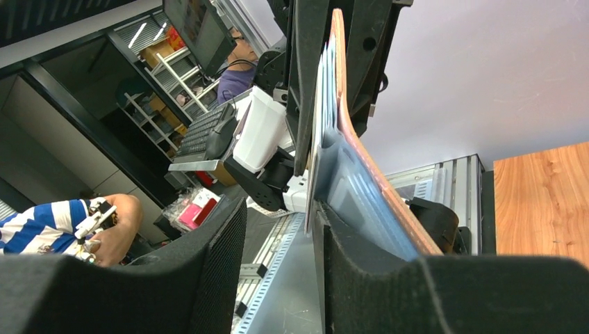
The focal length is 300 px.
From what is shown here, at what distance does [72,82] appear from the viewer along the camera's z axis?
382.3 centimetres

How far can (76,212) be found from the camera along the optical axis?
2.969 feet

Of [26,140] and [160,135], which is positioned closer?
[26,140]

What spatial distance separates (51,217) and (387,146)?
0.982 m

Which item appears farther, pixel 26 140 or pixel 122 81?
pixel 122 81

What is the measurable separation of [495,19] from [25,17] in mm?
3955

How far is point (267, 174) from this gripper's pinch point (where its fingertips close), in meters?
0.357

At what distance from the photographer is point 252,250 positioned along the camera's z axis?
3.054 feet

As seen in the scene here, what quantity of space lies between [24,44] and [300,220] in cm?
375.7

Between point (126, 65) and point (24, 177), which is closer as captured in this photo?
point (24, 177)

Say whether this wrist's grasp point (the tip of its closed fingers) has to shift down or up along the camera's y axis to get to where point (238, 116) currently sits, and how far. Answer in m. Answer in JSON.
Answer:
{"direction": "up", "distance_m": 0.122}

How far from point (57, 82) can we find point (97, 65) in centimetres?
83.8

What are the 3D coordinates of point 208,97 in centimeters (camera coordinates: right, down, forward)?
(-121.3, -97.6, 432.6)

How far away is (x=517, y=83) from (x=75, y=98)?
4.285 metres

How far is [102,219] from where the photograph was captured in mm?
836

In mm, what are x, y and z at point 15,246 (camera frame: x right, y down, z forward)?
(-803, 236, 862)

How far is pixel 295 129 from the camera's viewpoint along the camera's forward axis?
0.713 feet

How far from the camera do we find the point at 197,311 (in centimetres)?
7.2

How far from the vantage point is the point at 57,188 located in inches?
143.88

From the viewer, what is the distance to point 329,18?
177 mm

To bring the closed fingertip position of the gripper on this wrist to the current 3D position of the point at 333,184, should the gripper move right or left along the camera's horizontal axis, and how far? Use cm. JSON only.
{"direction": "right", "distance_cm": 2.4}

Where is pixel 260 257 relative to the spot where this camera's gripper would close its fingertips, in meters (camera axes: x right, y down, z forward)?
(-0.084, 0.246, 0.715)

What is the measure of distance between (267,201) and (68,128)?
4.024 m

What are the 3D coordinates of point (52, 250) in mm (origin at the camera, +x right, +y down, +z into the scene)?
(-704, 251, 871)

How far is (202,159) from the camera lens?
25.31 inches

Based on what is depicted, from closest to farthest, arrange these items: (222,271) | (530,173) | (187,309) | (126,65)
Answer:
(187,309) < (222,271) < (530,173) < (126,65)

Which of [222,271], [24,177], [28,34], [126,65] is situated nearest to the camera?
[222,271]
